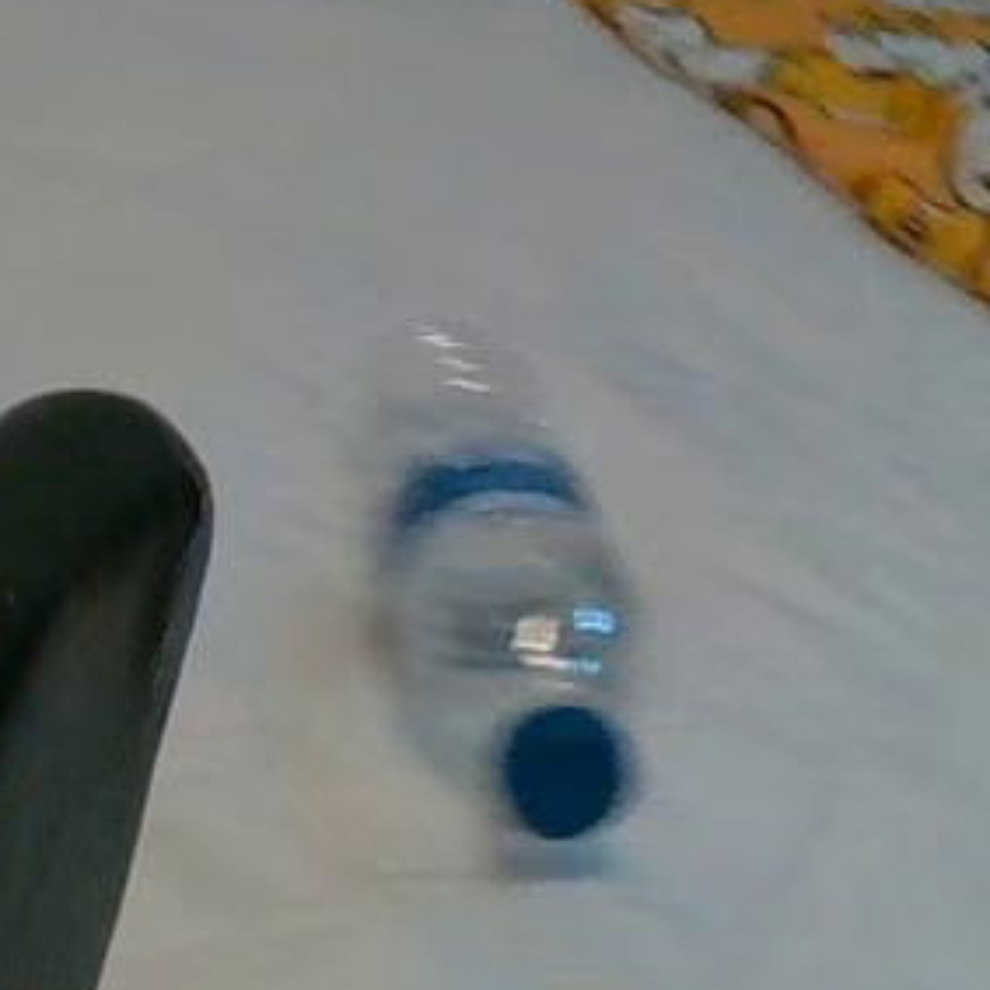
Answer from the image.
Would a photo of the bottle at [501, 582] taken from the same distance as one of the blue cap at [564, 764] show it larger?
[1] no [2] yes
Answer: 2
Would a computed width ratio of the blue cap at [564, 764] over the bottle at [501, 582] below one be a mistake?
[1] yes [2] no
Answer: 2
